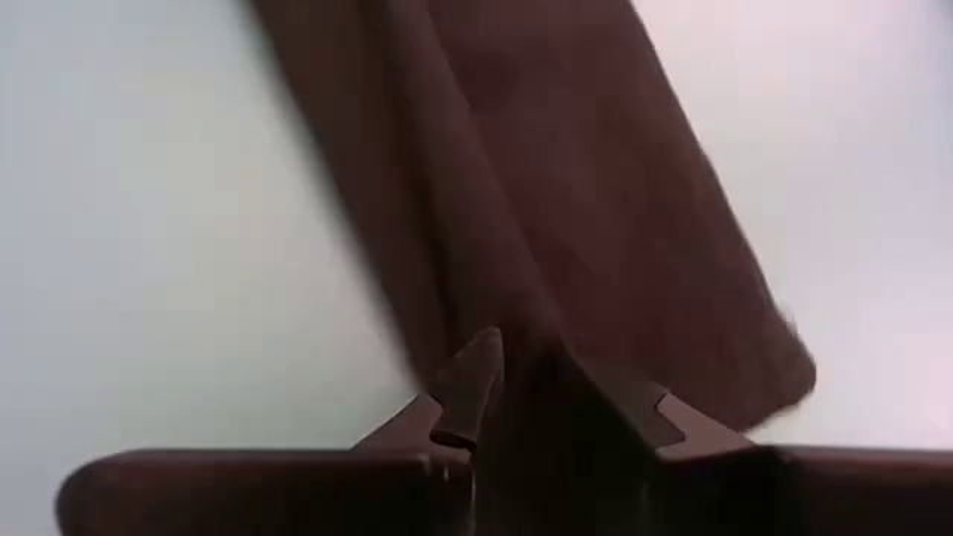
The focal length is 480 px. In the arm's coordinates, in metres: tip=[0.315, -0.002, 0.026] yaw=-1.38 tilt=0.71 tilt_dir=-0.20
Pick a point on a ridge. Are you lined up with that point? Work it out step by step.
Ridge: at (484, 215)
Going straight down, the gripper lands at: (507, 359)
Offset right in the picture ≈ -0.006 m
Offset up in the picture ≈ 0.039 m
Picture right, in the arm's axes = (cos(yaw), sin(yaw)) = (cos(-1.38), sin(-1.38)) = (0.190, -0.982)
Picture up, in the arm's axes = (-sin(yaw), cos(yaw)) = (0.982, 0.190)
Move = offset right * picture right + offset up * picture up = -0.006 * (0.190, -0.982) + 0.039 * (0.982, 0.190) = (0.037, 0.013) m
Goal = tip + move = (0.315, -0.002) + (0.037, 0.013) = (0.352, 0.011) m
Length of the move = sqrt(0.037^2 + 0.013^2) = 0.039 m
Lined up (within 0.02 m)? 0.039 >= 0.02, so no
